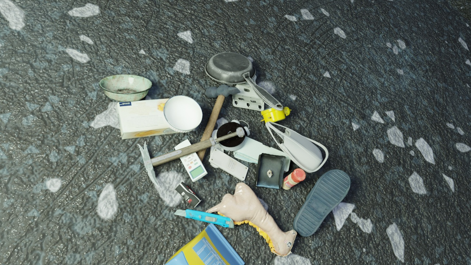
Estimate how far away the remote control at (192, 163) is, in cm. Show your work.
Opposite edges: (180, 142), (200, 178)
Real span parallel to the image plane ≈ 12.5 cm
Apparent span = √((200 - 180)² + (178 - 142)²) = 41 px
Focal length ≈ 340 px
Depth = focal length × real span / apparent span = 340 × 12.5 / 41 = 103.7 cm
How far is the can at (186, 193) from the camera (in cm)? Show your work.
Opposite edges: (178, 184), (198, 204)
Real span parallel to the image plane ≈ 8.4 cm
Apparent span = √((198 - 178)² + (204 - 184)²) = 28 px
Depth = focal length × real span / apparent span = 340 × 8.4 / 28 = 102.0 cm
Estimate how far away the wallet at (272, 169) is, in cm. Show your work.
Opposite edges: (272, 154), (268, 188)
Real span parallel to the image plane ≈ 11.0 cm
Apparent span = √((272 - 268)² + (188 - 154)²) = 34 px
Depth = focal length × real span / apparent span = 340 × 11.0 / 34 = 110.0 cm
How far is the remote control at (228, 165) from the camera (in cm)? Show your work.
Opposite edges: (210, 154), (245, 176)
Real span parallel to the image plane ≈ 13.7 cm
Apparent span = √((245 - 210)² + (176 - 154)²) = 41 px
Depth = focal length × real span / apparent span = 340 × 13.7 / 41 = 113.6 cm
